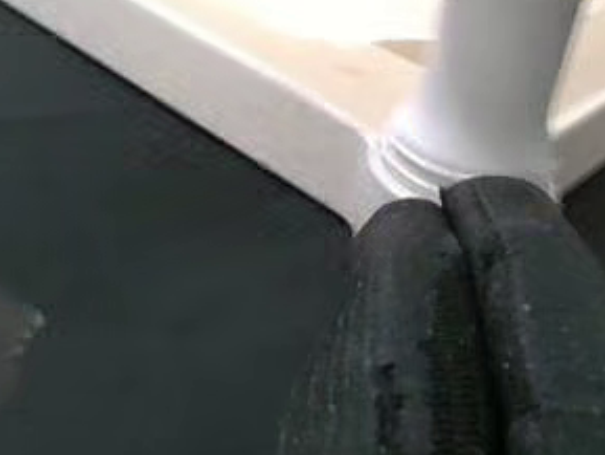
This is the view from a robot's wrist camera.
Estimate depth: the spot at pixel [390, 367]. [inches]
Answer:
Around 2.5 in.
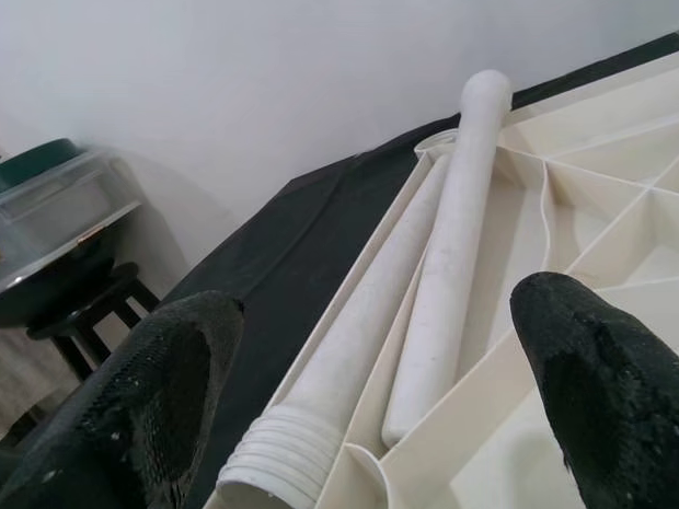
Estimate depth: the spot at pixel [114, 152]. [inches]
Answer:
Around 38.3 in.
